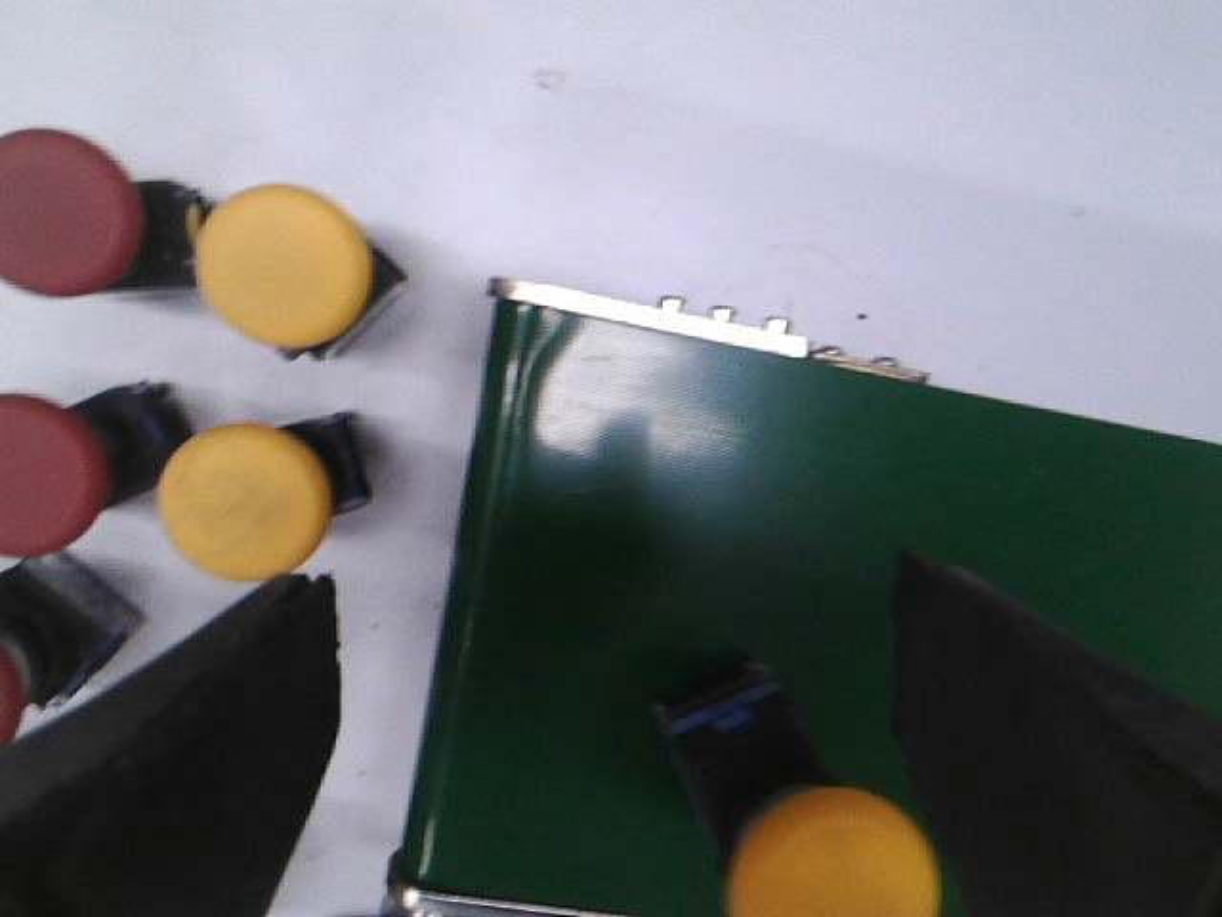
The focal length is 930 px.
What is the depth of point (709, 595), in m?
0.239
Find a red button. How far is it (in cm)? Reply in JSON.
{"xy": [69, 201], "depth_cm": 21.0}
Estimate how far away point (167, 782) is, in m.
0.075
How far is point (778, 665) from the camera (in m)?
0.242
